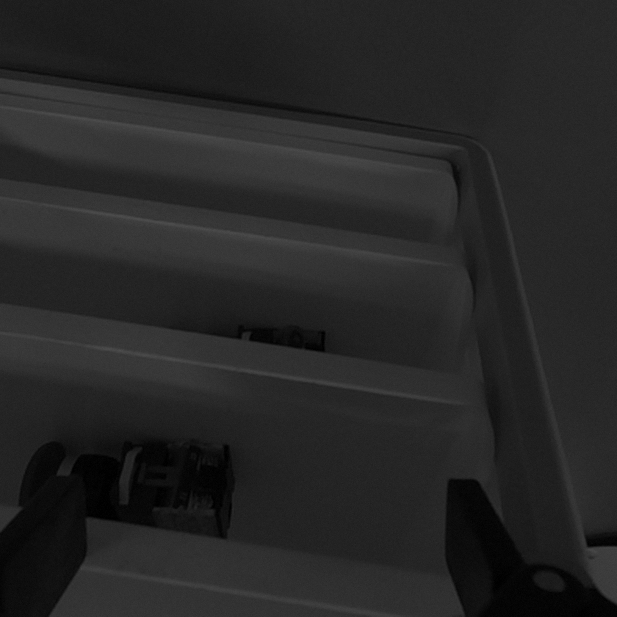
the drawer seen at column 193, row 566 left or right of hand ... Left
